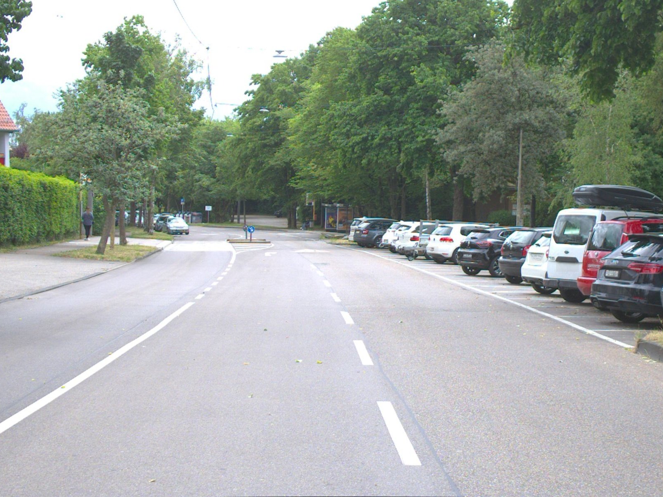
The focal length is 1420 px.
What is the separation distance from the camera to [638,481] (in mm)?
8267

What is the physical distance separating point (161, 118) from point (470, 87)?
22.7 meters

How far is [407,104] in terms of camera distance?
71.2m

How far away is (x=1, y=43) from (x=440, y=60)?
160 feet

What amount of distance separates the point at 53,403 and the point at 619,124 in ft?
116

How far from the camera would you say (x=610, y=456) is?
30.0 ft

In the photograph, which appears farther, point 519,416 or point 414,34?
point 414,34

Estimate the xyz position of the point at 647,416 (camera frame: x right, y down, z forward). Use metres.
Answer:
(2.44, 1.28, 10.94)

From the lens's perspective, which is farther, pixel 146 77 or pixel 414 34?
pixel 414 34

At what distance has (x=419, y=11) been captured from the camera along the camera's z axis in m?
72.0

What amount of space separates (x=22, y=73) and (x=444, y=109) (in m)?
48.6

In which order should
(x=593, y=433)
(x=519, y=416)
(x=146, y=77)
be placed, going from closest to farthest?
1. (x=593, y=433)
2. (x=519, y=416)
3. (x=146, y=77)

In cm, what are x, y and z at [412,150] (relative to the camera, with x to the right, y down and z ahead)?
(458, -544, 7961)

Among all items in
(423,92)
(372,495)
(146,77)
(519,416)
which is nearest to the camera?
(372,495)

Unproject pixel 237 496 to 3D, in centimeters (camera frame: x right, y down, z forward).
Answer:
(-51, 134, 773)

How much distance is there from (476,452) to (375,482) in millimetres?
1223

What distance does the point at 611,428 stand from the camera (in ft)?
34.0

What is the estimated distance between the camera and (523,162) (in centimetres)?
6009

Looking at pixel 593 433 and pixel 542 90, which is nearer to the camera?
pixel 593 433

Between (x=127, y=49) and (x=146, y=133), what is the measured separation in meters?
5.74

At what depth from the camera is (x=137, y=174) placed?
4923 centimetres

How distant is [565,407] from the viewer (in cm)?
1148

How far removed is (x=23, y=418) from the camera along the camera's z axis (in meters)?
10.6
